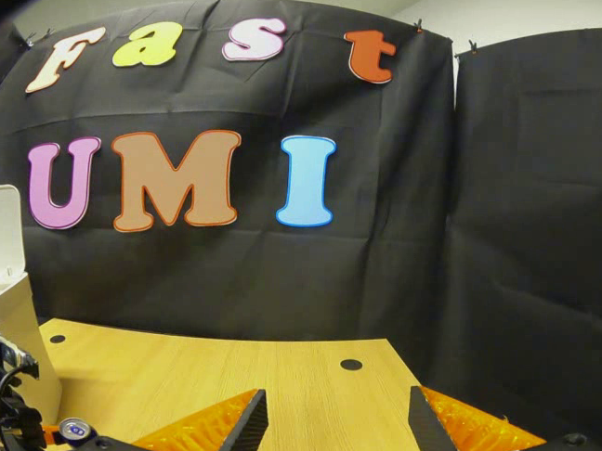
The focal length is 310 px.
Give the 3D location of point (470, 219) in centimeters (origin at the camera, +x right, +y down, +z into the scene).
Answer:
(52.4, -4.3, 85.8)

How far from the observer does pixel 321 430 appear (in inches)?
16.57

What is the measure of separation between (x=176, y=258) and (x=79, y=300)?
40.3 cm

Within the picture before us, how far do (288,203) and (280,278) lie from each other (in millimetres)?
248

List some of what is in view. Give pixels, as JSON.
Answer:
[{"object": "can", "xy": [76, 428]}]

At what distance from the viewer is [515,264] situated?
686 mm

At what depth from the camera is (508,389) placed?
59.1 cm

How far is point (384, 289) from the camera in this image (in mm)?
931

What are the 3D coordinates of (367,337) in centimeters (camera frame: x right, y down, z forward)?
(21.9, 41.4, 93.2)

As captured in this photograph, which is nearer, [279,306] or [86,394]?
[86,394]

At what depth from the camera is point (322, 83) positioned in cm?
85.8

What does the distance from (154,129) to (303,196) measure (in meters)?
0.512

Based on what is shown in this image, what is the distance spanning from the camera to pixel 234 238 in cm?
86.2

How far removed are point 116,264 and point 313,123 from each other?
751 millimetres

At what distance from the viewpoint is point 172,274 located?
2.734 feet

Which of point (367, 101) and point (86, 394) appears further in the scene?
point (367, 101)

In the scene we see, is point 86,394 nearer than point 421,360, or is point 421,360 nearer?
point 86,394

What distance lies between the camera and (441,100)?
3.030 feet
